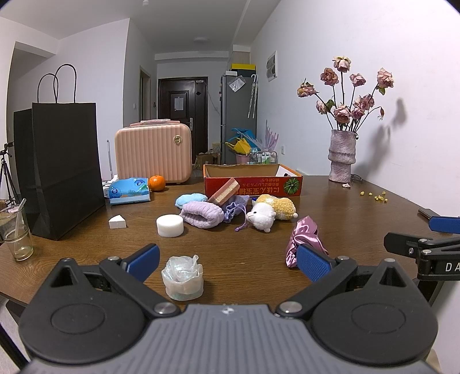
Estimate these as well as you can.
Q: Which half of the frame is the worse place to drop a tool that must not touch the pink ribbed case located at (152, 152), left or right?
A: left
Q: To make the centring error on the pink ribbed case located at (152, 152) worse, should the camera be rotated right or left?
A: right
